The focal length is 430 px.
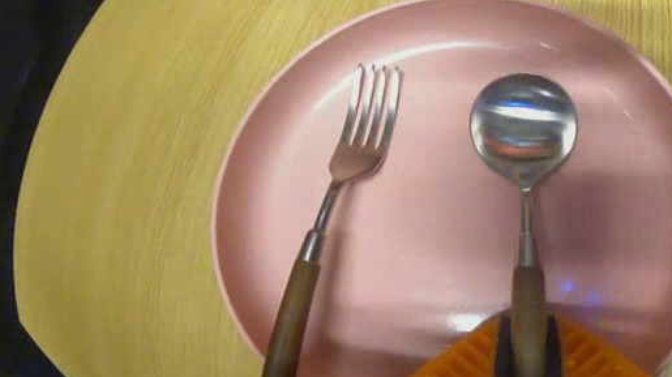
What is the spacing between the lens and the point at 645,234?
0.433ft

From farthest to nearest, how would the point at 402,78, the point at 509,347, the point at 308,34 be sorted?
the point at 308,34 → the point at 402,78 → the point at 509,347

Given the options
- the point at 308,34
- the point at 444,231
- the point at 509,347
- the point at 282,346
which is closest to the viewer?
the point at 509,347

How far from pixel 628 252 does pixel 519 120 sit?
0.08m

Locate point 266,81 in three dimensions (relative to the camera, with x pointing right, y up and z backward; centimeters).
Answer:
(-4.6, 7.1, -25.4)

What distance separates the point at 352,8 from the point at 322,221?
153 mm

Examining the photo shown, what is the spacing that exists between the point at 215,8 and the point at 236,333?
0.856ft

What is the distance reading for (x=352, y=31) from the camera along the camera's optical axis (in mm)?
197

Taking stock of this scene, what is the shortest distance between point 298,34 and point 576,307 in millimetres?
232

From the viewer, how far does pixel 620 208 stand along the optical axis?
0.461ft

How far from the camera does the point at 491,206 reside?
169 mm

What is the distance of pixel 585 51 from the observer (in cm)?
15.4

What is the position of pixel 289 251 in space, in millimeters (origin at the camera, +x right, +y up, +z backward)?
(-24, -33, -203)

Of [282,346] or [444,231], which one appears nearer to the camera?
[282,346]

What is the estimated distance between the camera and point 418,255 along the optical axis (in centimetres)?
17.8

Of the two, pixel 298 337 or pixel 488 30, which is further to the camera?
pixel 488 30

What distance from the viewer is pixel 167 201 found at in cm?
26.5

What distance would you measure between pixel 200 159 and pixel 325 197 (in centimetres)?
10.8

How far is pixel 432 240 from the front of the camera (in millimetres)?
177

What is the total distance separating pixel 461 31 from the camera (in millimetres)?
192

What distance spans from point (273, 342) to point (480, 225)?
0.10 meters

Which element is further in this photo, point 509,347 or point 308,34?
point 308,34

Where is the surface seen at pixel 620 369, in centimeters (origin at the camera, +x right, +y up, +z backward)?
(6.8, -5.9, -8.7)
